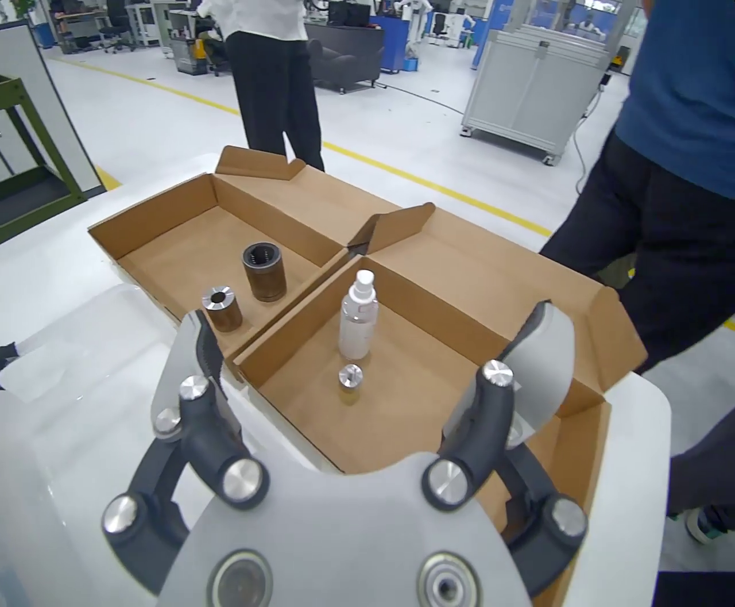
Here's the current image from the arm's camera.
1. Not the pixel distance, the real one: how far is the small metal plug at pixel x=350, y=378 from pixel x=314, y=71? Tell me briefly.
3.95 metres or so.
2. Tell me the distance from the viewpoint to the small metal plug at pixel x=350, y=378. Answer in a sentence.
Its depth is about 0.29 metres.
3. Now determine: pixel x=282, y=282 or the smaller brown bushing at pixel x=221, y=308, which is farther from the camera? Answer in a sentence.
That's pixel x=282, y=282.
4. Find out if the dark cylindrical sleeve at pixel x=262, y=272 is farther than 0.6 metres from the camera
no
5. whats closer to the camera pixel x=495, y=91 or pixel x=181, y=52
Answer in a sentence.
Pretty sure it's pixel x=495, y=91.
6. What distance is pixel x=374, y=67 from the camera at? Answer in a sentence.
It's roughly 3.35 metres from the lens.
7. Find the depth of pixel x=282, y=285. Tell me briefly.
0.39 metres.
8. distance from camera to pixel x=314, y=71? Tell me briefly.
Around 3.12 metres.
